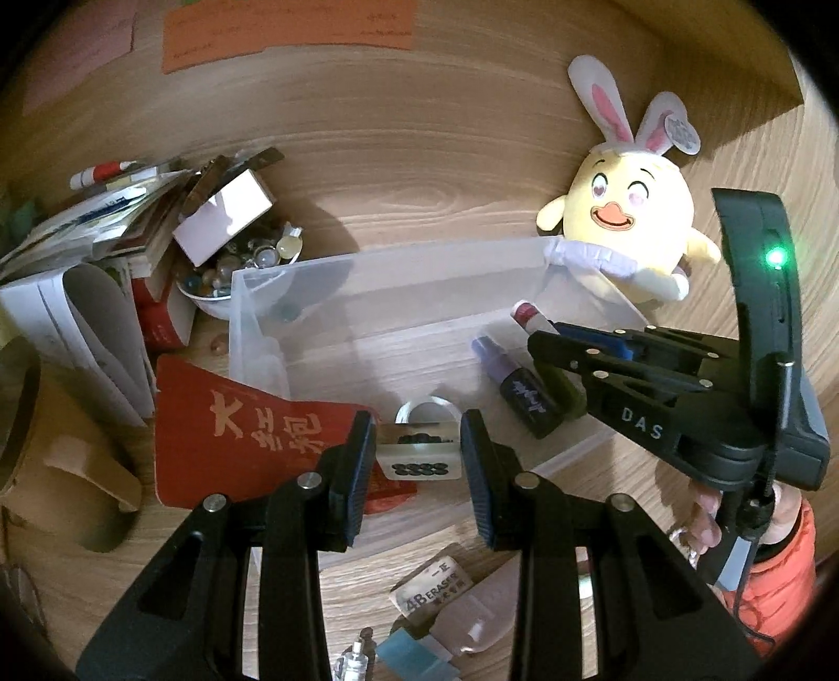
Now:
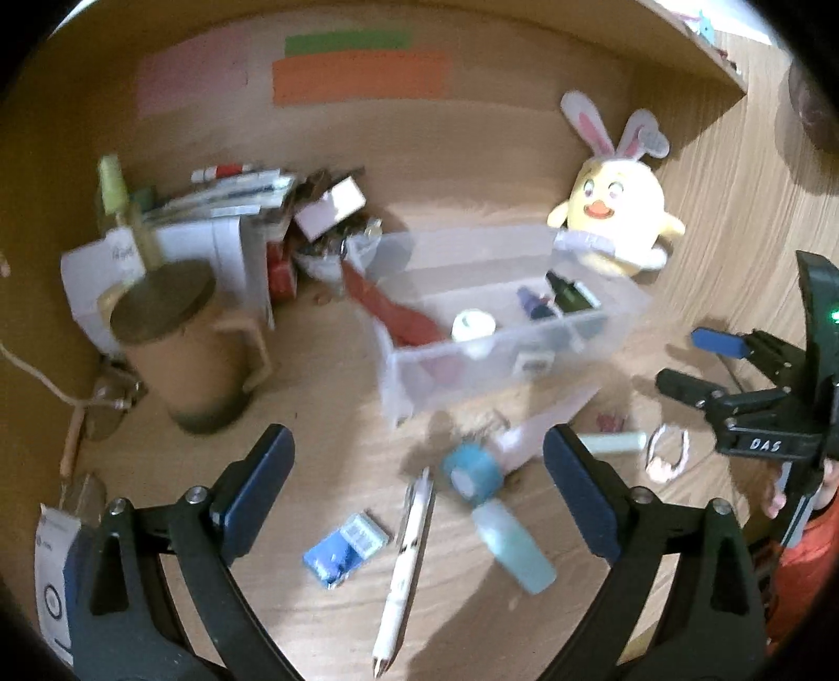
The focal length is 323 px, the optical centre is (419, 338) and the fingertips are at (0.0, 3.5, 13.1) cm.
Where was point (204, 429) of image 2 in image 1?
[98, 548]
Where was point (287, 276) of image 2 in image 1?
[169, 321]
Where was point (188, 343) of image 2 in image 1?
[28, 489]
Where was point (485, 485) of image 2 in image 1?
out of view
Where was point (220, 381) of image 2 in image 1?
[86, 514]
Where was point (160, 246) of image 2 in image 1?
[5, 310]
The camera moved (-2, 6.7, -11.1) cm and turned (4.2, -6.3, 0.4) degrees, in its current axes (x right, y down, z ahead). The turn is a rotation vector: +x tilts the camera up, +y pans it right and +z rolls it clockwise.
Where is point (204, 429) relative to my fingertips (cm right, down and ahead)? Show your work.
Same point in image 1: (98, 548)
Lens distortion: too large to triangulate
Depth by eye ≈ 20.8 cm
Right of the camera ≈ -17.1 cm
Down from the camera ≈ 7.2 cm
Offset = (right, down, depth) − fingertips = (-17.1, 7.2, 20.8) − (0.0, 3.5, 13.1) = (-17.1, 3.7, 7.7) cm
Would the fingertips close on that exact spot? no
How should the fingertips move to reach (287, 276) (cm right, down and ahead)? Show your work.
Same point in image 1: (169, 321)
Lens distortion: significant, but it mostly cancels in the depth
Without the rotation = (169, 321) rotated by (-4.2, 6.3, -0.4) degrees = (222, 347)
Disparity in y = 347 − 276 = 71 px
Pixels from centre = 347 − 338 = 9 px
Depth = (focal length × move down − pixels from centre × move ahead) / disparity = (323 × 6.7 − 9 × (-11.1)) / 71 = (2164.1 − (-99.9)) / 71 = 2264 / 71 = 31.9 cm
Right of the camera ≈ -13.9 cm
Down from the camera ≈ -6.6 cm
Offset = (right, down, depth) − fingertips = (-13.9, -6.6, 31.9) − (0.0, 3.5, 13.1) = (-13.9, -10.1, 18.8) cm
Would the fingertips close on that exact spot? no
